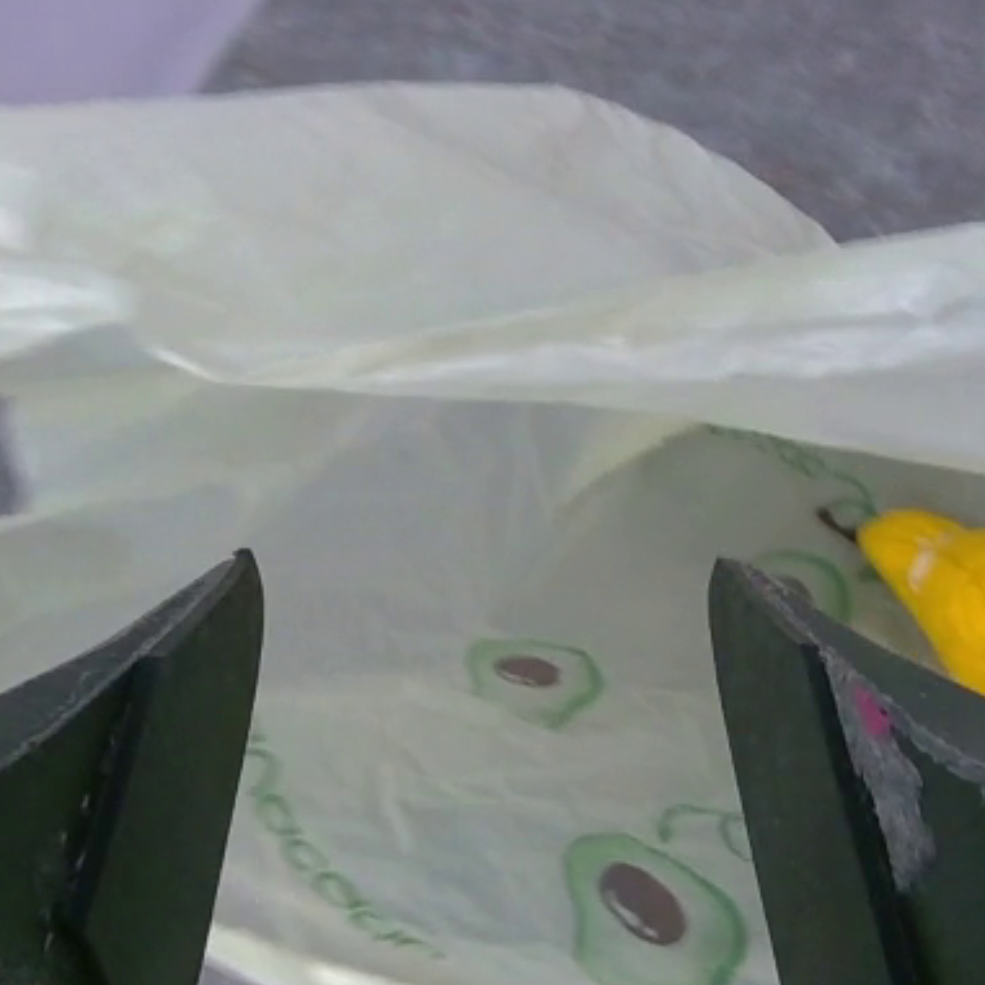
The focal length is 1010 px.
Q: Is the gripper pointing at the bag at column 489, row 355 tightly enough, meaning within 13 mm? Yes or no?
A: No
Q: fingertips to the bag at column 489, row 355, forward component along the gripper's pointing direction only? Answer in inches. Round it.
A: 1
